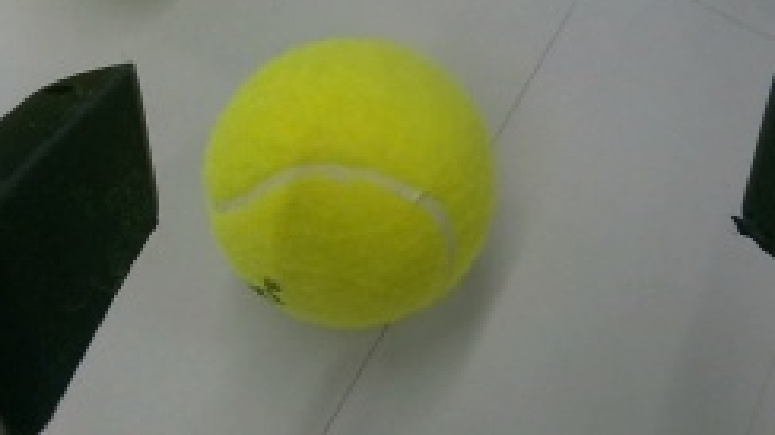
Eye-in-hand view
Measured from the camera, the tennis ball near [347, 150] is 0.132 m away.
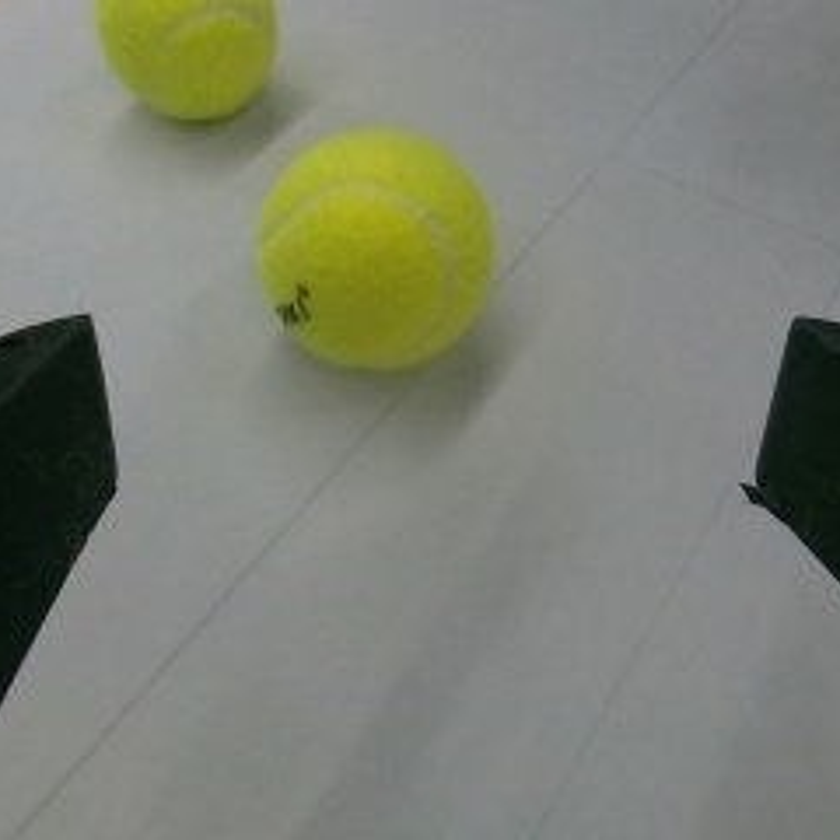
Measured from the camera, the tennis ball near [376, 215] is 0.185 m away.
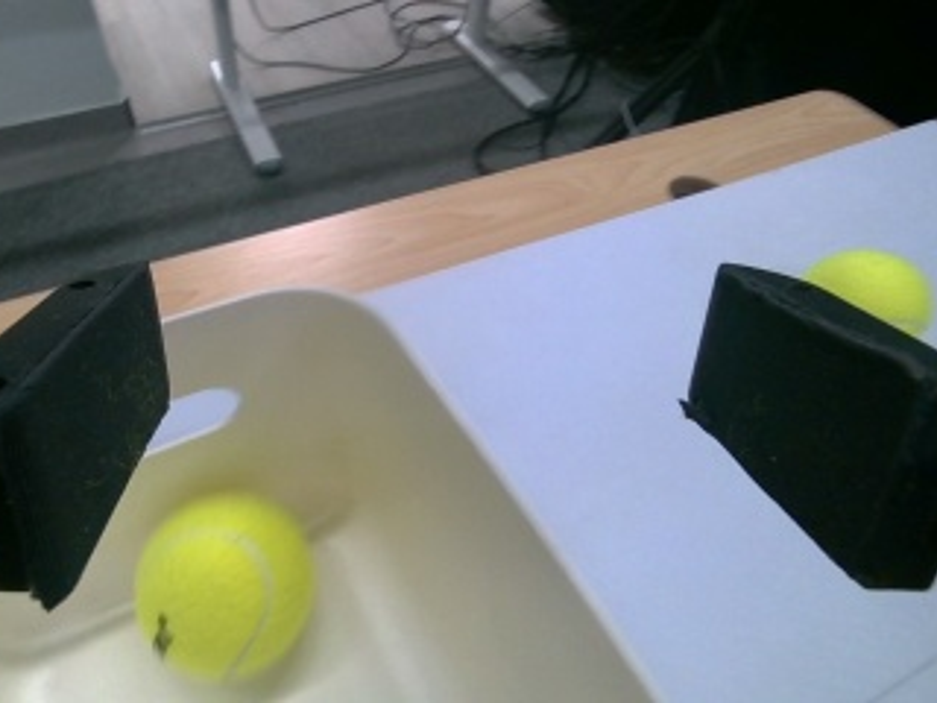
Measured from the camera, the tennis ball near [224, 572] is 0.229 m away.
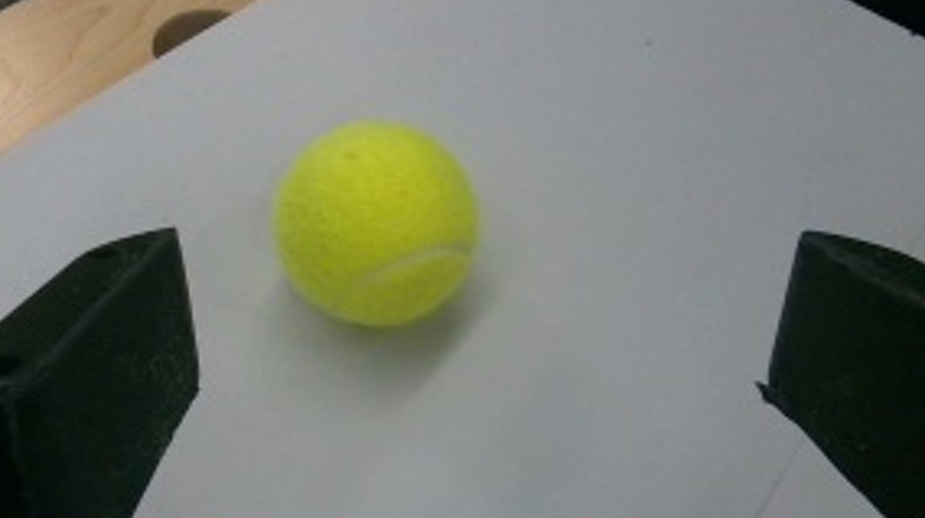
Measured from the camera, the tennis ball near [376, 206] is 0.204 m away.
